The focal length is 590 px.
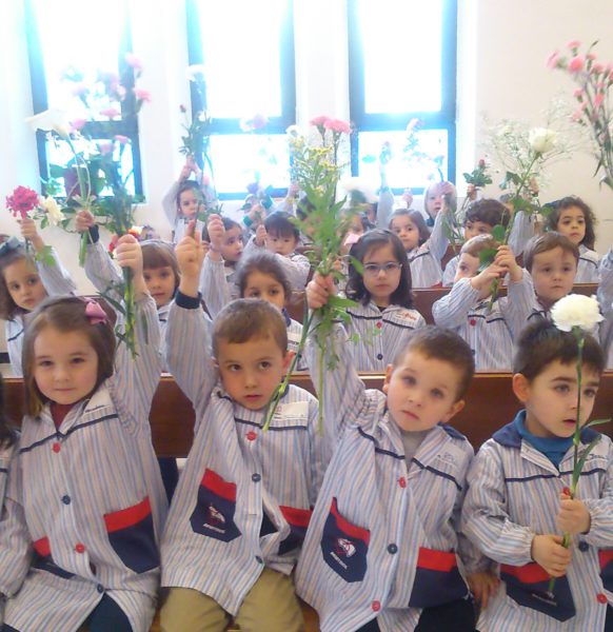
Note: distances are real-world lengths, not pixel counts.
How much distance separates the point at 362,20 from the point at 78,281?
176 inches

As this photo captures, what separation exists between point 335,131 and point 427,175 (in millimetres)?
3493

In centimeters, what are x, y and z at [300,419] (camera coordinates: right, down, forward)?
(-2, 33, 189)

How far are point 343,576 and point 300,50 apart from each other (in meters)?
6.42

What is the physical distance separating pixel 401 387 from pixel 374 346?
3.74 ft

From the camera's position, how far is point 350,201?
1378mm

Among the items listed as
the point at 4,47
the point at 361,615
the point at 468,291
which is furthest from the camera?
the point at 4,47

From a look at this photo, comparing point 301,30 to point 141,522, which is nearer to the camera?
point 141,522

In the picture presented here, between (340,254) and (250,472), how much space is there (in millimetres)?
711

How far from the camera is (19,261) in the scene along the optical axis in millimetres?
2867

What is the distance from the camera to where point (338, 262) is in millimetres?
1565

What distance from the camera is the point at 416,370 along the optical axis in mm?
1693

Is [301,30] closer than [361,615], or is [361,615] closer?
[361,615]

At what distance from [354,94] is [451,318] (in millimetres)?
5095

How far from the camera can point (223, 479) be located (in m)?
1.81

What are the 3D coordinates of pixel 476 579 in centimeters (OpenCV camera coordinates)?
(49, 75, 169)

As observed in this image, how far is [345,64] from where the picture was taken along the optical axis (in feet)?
23.1

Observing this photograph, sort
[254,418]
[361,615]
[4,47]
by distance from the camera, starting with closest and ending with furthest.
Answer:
[361,615]
[254,418]
[4,47]

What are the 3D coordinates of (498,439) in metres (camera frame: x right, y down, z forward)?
(0.57, 0.36, 1.74)

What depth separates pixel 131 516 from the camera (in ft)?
5.81

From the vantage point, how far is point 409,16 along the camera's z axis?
22.8ft

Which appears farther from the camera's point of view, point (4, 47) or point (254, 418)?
point (4, 47)

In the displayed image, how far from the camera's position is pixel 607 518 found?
5.06 ft
